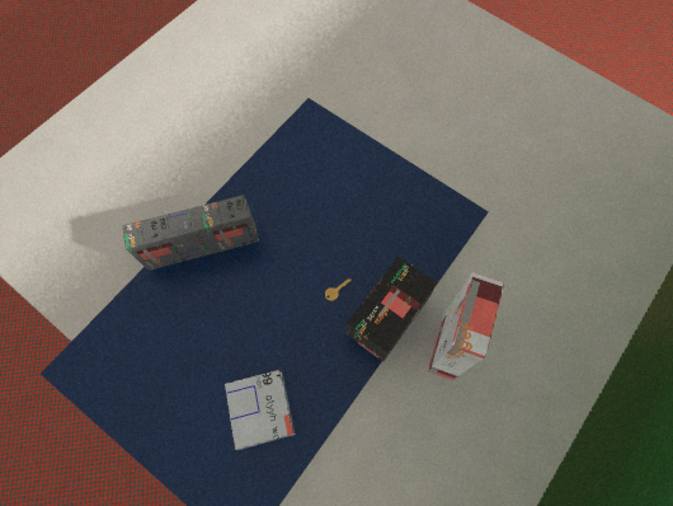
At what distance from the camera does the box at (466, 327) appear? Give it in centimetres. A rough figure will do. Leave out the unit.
55

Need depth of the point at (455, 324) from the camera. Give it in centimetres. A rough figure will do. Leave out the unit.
58

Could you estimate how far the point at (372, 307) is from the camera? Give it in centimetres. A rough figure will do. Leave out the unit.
67

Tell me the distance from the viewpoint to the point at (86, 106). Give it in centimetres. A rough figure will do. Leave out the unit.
90

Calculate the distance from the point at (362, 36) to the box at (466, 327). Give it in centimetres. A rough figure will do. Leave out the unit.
64

